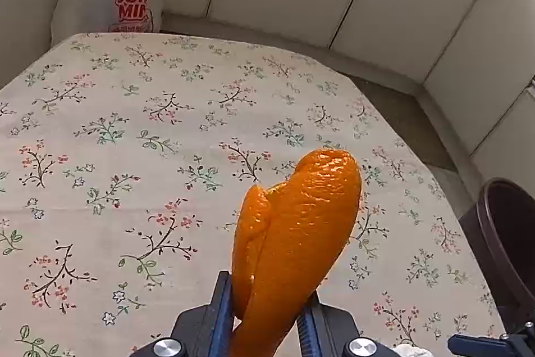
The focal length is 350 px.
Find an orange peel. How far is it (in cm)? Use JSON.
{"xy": [300, 231], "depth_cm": 9.2}
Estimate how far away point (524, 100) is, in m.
0.714
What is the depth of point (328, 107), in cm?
46.6
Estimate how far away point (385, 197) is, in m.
0.384
